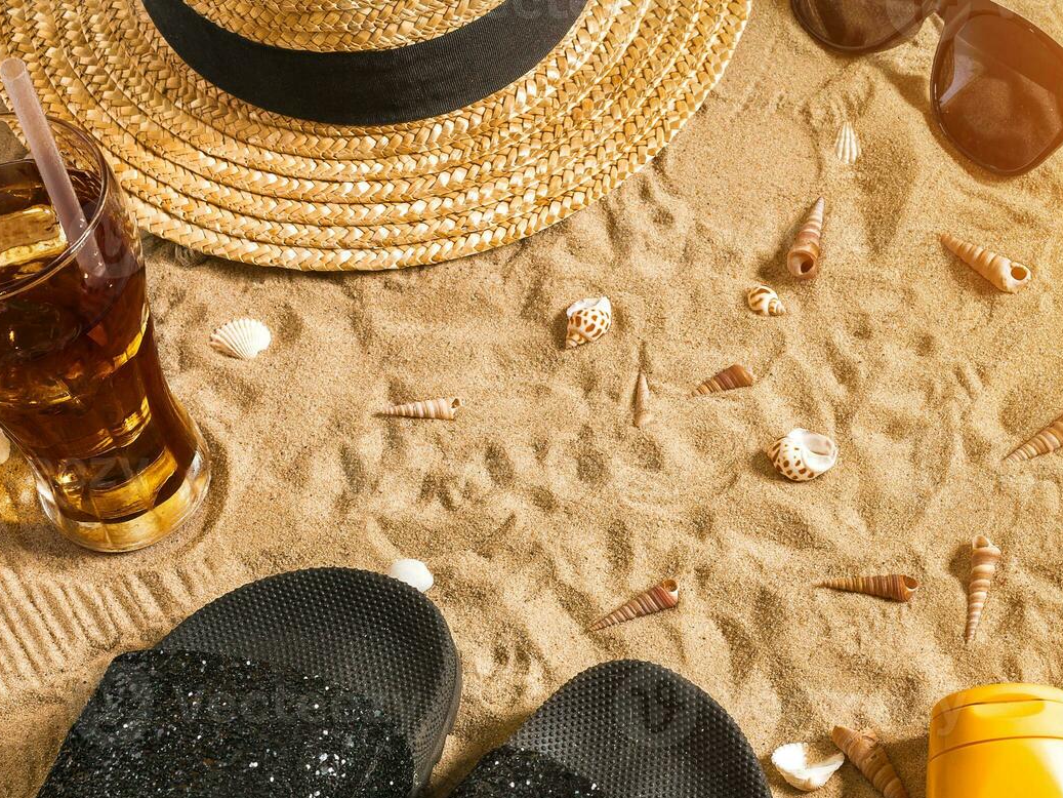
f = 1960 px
[INFO] measured depth of the dark sunglasses lens near (1002,92): 0.746 m.
[INFO] the conical seashell near (979,581) z-depth: 0.641 m.
[INFO] point (160,483) distance from lens: 0.647 m.
[INFO] line length the conical seashell near (979,581) to the dark sunglasses lens near (1002,92): 0.210 m.
